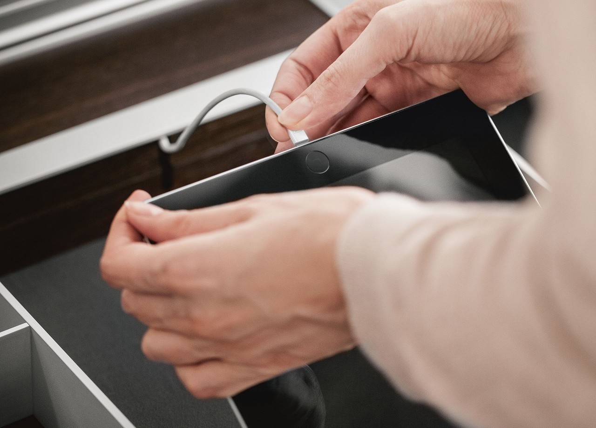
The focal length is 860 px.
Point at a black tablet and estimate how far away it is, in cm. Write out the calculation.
Location: (369, 162)
Endpoints: (285, 425), (446, 93)
Size in the image = sqrt((446 - 285)^2 + (425 - 93)^2) = 369 px
Real size: about 17.0 cm
Depth = focal length * real size / size in the image = 860 * 17.0 / 369 = 39.6 cm
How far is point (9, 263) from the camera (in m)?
0.527
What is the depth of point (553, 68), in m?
0.266
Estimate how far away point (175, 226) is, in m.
0.345
